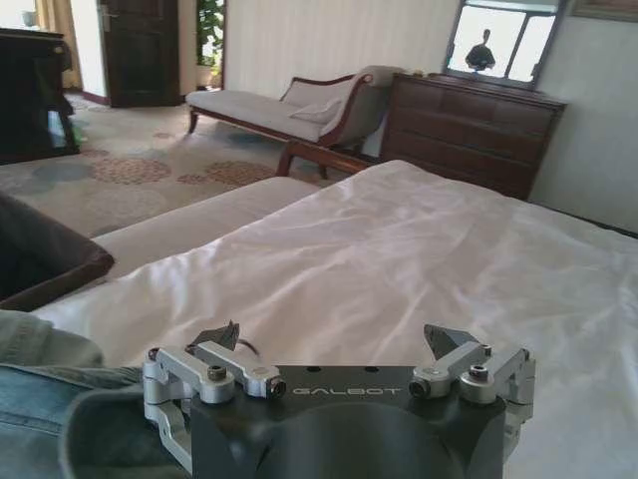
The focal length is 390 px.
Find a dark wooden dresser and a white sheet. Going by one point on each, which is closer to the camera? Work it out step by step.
Dark wooden dresser: at (466, 130), depth ≈ 277.6 cm
White sheet: at (335, 279), depth ≈ 77.5 cm
Comparison: 77.5 < 277.6
Closer to the camera: white sheet
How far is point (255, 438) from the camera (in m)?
0.099
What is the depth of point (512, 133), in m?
2.622
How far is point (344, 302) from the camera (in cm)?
71.1
